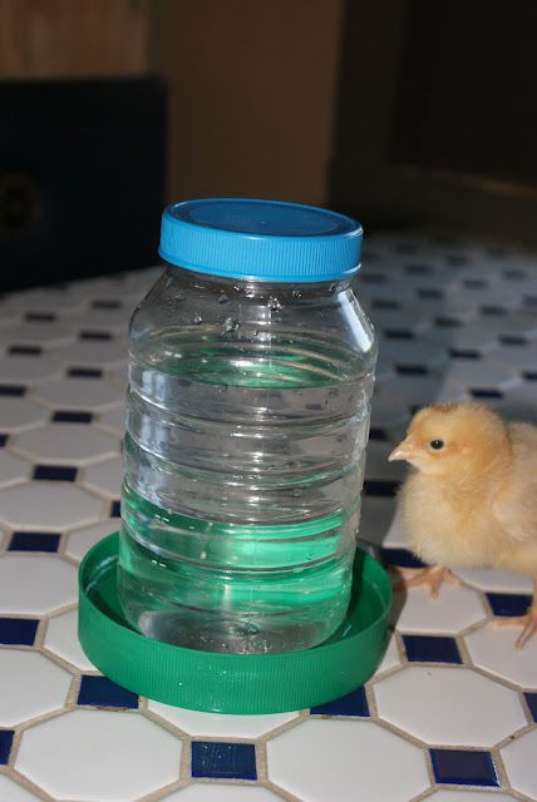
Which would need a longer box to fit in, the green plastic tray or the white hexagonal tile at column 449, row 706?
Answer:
The green plastic tray is bigger in reality.
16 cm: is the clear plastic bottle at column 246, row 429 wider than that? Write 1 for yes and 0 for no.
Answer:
0
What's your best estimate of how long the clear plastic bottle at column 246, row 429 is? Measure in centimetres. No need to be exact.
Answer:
My estimate is 18 cm.
